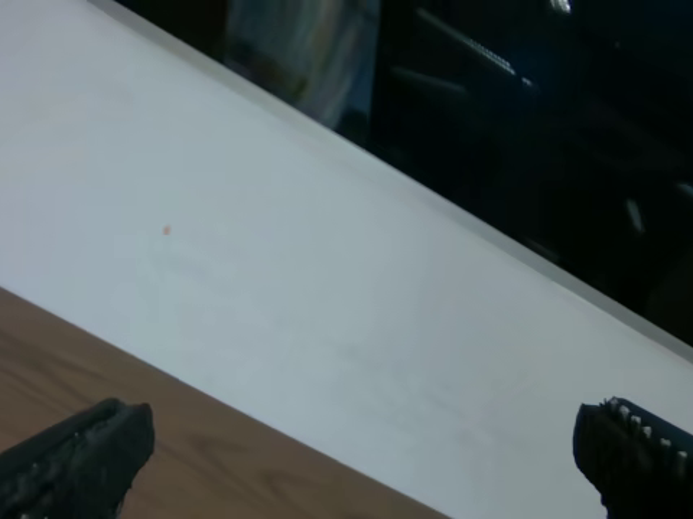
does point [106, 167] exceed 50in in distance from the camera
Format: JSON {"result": false}
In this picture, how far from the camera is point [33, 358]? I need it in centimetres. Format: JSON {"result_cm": 50.9}
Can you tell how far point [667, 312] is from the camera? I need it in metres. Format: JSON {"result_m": 0.681}
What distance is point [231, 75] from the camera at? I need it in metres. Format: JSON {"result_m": 0.571}
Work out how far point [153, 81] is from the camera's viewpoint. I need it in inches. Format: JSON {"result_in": 22.4}
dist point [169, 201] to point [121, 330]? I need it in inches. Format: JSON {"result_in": 7.0}
